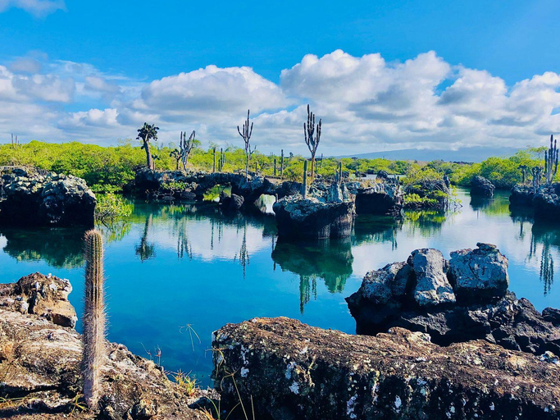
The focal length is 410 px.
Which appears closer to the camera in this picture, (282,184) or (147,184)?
(282,184)

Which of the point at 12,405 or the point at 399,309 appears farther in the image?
the point at 399,309

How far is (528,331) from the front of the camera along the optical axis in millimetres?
9529

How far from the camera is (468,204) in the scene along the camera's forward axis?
4538 centimetres

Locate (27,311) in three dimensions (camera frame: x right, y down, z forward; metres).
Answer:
(-4.49, 1.80, 7.20)

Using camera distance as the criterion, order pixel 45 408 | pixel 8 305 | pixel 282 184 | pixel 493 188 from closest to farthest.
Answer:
pixel 45 408 < pixel 8 305 < pixel 282 184 < pixel 493 188

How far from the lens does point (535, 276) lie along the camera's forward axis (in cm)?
1625

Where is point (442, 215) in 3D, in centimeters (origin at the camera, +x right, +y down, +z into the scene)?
(1399, 46, 3590)

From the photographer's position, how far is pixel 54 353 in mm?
4697

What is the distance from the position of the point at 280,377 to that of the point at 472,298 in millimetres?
8043

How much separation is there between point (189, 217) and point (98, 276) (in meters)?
27.5

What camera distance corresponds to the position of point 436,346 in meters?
5.61

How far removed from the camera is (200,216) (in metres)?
32.4

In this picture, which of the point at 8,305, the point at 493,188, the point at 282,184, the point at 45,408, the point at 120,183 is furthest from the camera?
the point at 493,188

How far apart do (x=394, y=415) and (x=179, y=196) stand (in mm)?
42444

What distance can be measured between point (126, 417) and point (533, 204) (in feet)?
148

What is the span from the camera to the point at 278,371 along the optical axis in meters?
4.35

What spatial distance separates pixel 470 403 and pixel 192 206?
118 feet

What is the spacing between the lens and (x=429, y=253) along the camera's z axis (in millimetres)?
10852

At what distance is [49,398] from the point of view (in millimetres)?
4164

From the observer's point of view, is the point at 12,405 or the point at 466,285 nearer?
the point at 12,405

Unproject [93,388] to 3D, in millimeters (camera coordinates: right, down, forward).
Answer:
(-1869, 1790, 4087)

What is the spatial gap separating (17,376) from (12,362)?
10.3 inches
